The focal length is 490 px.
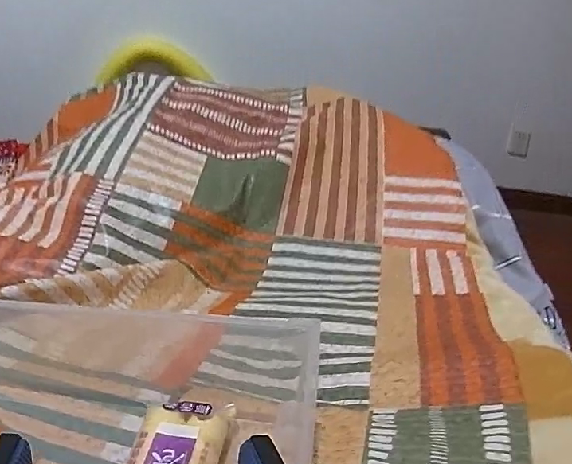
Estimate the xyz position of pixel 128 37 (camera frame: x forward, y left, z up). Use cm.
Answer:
(139.6, 43.8, 61.8)

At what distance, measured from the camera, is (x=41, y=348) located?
28.9cm

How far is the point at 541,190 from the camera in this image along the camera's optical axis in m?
1.775

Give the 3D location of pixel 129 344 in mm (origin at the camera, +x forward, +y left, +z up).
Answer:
(275, 92, -66)

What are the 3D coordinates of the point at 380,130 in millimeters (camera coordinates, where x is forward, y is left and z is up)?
(672, -136, 141)

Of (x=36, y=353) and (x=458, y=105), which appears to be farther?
(x=458, y=105)

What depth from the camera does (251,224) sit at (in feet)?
1.909

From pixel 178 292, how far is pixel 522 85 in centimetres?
156.7

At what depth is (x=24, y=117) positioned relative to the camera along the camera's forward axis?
1.478 metres

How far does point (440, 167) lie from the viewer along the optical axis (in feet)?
2.040

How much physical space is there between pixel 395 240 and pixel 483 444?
0.332 meters

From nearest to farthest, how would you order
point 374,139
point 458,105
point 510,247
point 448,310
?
point 448,310
point 510,247
point 374,139
point 458,105

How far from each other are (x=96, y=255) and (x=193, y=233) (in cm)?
11.1

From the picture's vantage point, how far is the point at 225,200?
0.574 m

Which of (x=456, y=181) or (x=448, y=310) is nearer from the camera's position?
(x=448, y=310)

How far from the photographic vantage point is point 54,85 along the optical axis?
144.0 centimetres

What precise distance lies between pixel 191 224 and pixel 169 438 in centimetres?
33.7

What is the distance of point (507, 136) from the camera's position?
1.656 meters

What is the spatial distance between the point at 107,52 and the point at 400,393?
1.427 meters

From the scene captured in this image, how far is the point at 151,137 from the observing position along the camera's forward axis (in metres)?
0.598

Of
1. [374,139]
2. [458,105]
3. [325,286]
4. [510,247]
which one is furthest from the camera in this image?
[458,105]

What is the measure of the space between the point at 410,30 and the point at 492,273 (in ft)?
3.887

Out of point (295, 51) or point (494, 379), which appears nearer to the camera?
point (494, 379)
